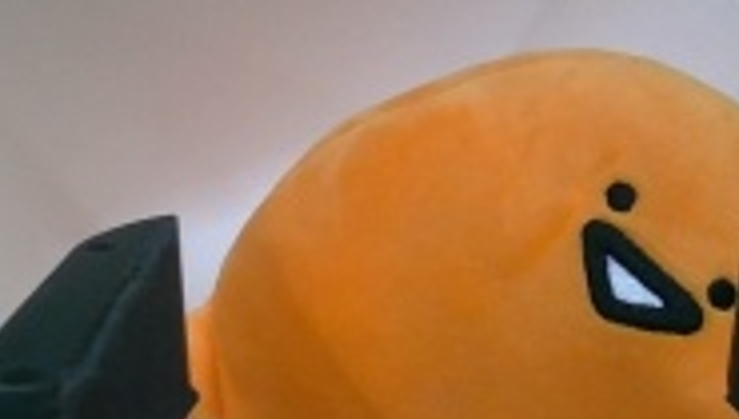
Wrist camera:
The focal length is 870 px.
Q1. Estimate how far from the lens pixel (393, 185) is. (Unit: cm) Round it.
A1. 18 cm

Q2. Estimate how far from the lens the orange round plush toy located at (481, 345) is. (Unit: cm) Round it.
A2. 17 cm

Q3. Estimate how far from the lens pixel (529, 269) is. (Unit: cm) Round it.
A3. 17 cm

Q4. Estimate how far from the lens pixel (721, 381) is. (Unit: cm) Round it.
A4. 16 cm

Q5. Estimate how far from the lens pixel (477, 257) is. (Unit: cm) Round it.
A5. 17 cm

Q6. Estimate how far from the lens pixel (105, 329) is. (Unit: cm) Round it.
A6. 8 cm

